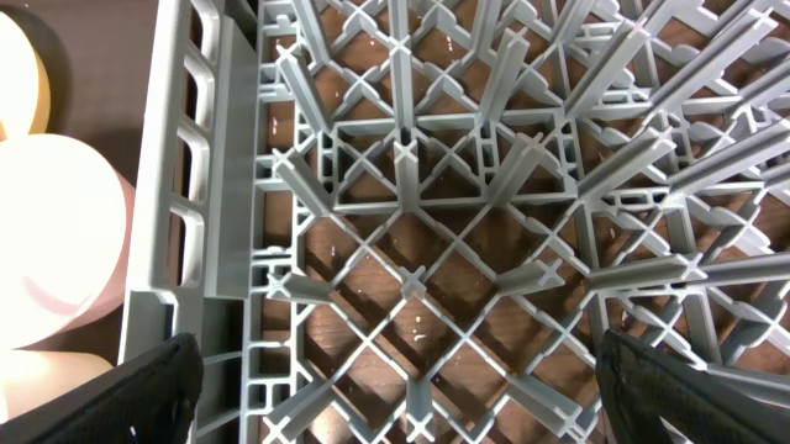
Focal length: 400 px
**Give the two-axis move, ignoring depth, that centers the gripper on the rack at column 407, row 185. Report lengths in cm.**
right 0.7, up 0.6

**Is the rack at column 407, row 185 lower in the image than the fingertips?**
no

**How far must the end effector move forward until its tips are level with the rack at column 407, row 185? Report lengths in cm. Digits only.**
11.2

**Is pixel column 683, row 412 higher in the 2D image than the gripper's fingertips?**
no

